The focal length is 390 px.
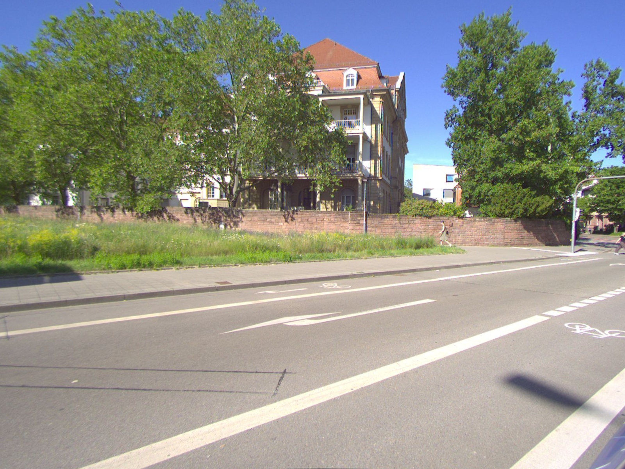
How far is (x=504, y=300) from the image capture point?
8.27 metres

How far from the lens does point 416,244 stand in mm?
21468

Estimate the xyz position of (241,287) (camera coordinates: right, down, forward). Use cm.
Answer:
(-176, 128, 979)

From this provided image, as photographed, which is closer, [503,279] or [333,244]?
[503,279]

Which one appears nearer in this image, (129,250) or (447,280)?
(447,280)

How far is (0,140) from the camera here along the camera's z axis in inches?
1694

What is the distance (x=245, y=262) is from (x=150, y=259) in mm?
3005

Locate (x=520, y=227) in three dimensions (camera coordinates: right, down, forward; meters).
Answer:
(17.38, -0.54, 31.76)

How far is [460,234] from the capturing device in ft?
99.0

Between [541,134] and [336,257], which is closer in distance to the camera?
[336,257]

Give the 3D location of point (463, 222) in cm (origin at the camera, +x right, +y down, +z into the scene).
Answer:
(1192, -87, 3018)

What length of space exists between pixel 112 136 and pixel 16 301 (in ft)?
112

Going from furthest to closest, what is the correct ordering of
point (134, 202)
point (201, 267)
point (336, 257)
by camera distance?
point (134, 202) > point (336, 257) > point (201, 267)

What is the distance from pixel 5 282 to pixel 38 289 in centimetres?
125

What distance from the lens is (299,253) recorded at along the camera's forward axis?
49.8ft

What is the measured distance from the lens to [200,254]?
1392cm

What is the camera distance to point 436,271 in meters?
14.0

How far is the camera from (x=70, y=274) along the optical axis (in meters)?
10.0

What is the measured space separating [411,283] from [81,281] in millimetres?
8285

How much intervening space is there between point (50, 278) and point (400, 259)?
1222 centimetres

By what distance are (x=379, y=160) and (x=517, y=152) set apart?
1362 cm

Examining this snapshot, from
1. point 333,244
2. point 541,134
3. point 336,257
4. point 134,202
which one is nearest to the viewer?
point 336,257

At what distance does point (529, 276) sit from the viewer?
12492 millimetres
